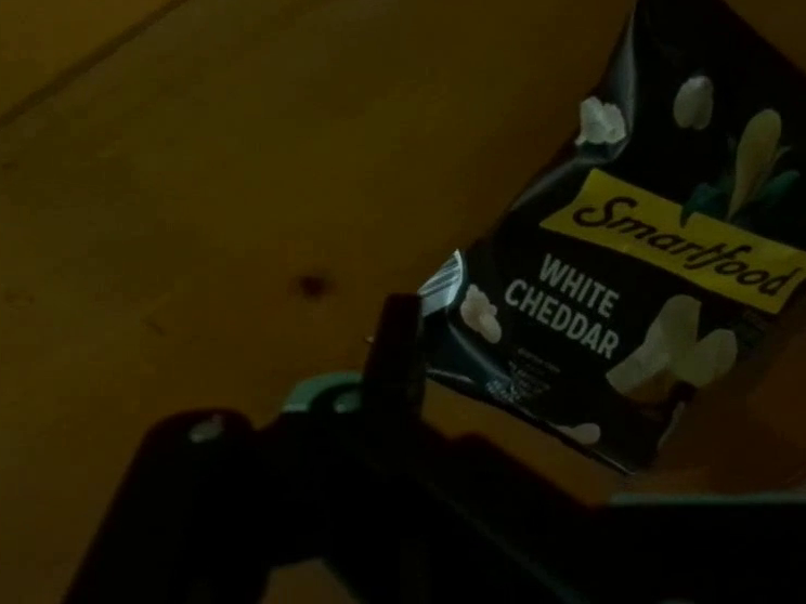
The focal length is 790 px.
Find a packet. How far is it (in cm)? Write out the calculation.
Position in the image: (725, 178)
Edges: (512, 412), (792, 63)
Size in the image = sqrt((792 - 512)**2 + (412 - 63)**2) = 447 px
True size ~ 14.7 cm
Depth = focal length * true size / size in the image = 790 * 14.7 / 447 = 26.0 cm
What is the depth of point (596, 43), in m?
0.264
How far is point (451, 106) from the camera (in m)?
0.267
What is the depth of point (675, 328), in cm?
27.5
